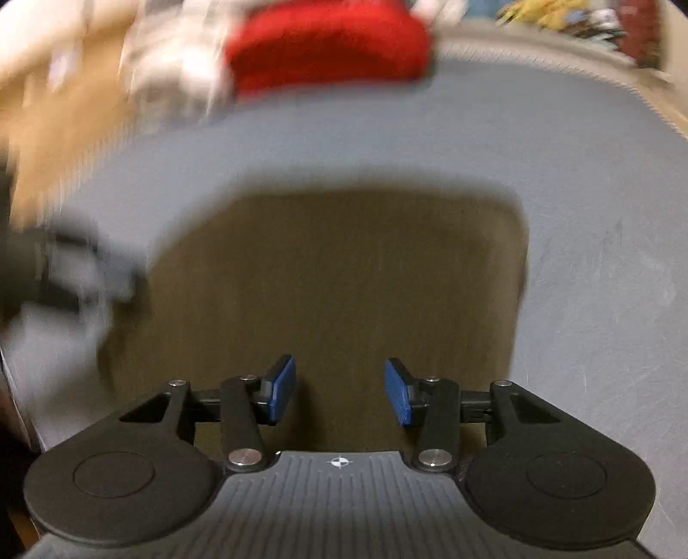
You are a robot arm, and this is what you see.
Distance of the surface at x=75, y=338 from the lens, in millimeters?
282

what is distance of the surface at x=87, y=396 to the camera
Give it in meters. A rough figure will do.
0.23

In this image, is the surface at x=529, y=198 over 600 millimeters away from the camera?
No

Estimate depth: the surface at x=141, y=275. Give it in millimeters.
245

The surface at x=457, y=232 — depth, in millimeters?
210

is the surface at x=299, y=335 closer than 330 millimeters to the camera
Yes

